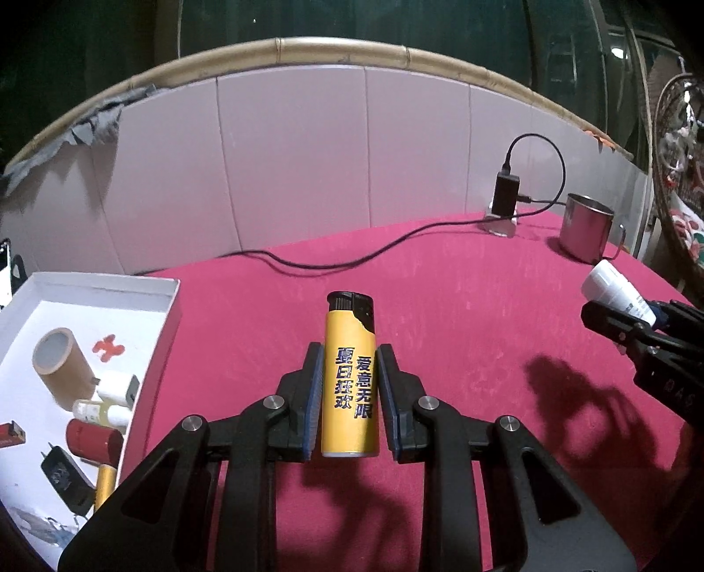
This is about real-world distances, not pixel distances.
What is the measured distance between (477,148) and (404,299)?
34.9cm

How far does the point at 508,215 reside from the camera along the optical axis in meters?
0.36

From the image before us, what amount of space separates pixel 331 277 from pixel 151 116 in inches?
12.57

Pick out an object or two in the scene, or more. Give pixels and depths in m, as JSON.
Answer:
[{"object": "red table", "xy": [462, 317], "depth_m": 0.234}, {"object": "white cardboard box", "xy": [172, 308], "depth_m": 0.206}, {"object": "yellow plastic lighter", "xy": [350, 379], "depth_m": 0.109}]

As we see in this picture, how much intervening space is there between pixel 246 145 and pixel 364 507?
37.7 cm

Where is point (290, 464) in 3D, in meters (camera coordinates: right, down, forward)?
(-0.034, 0.103, 0.133)

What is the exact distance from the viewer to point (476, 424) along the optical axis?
73mm

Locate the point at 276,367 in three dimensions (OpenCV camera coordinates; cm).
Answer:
(-5.5, 6.0, 19.6)

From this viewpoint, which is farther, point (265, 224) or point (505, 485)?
point (265, 224)

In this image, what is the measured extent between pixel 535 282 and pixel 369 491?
0.946 feet

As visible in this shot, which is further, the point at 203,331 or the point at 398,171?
the point at 398,171

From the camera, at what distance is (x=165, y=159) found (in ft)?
0.85

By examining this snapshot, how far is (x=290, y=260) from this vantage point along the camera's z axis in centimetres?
33.9

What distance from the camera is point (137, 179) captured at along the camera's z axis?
25.6cm

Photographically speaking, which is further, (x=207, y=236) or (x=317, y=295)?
(x=207, y=236)

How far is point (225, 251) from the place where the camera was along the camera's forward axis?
0.36 metres

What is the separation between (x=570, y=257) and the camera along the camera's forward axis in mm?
317

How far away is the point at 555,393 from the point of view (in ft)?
0.49
